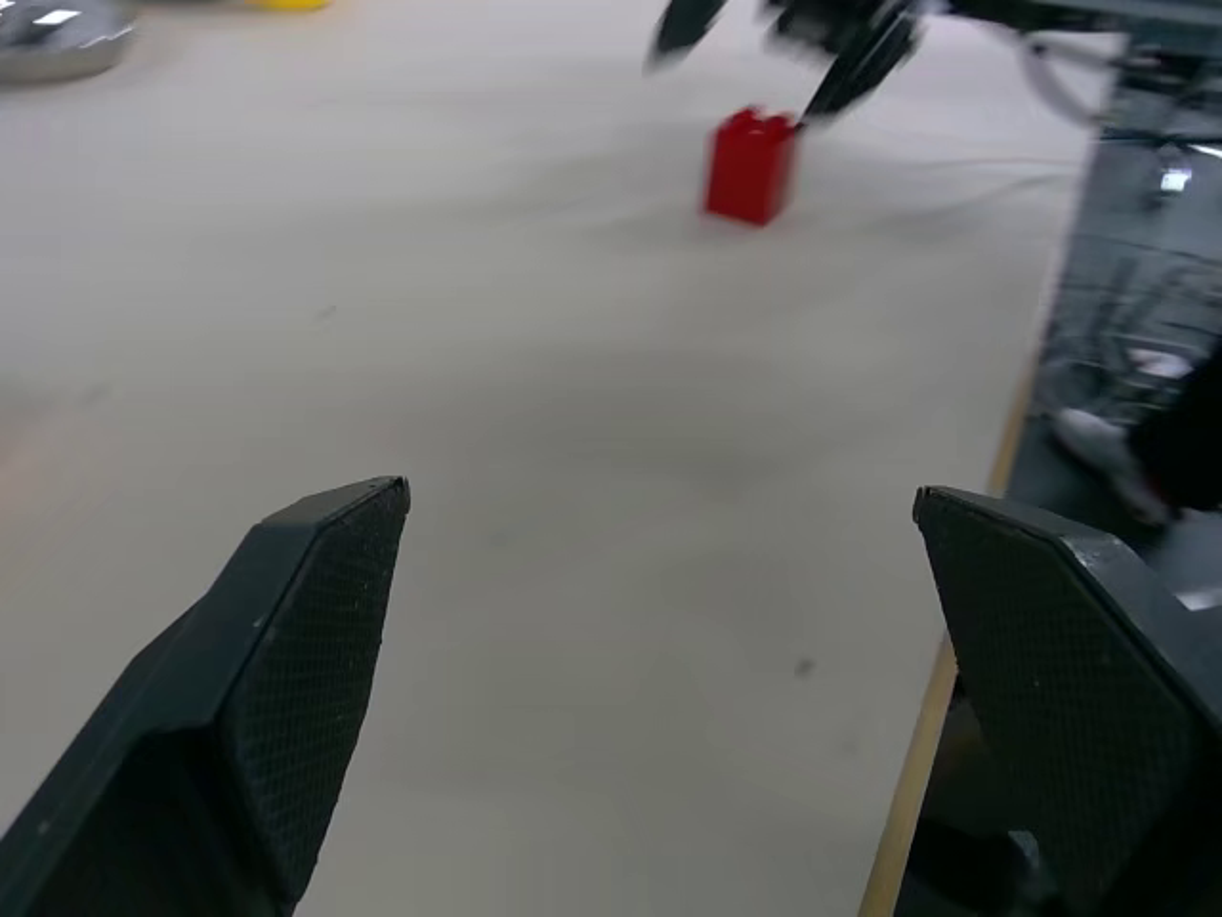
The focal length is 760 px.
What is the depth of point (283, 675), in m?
0.06
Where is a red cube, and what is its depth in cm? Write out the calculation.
Pixel: (753, 148)
Endpoints: (742, 220), (758, 113)
Apparent span = sqrt((758 - 742)^2 + (220 - 113)^2) = 108 px
Actual span ≈ 4.7 cm
Depth = focal length * actual span / apparent span = 760 * 4.7 / 108 = 33.1 cm
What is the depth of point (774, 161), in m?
0.32
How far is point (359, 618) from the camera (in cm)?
8.3
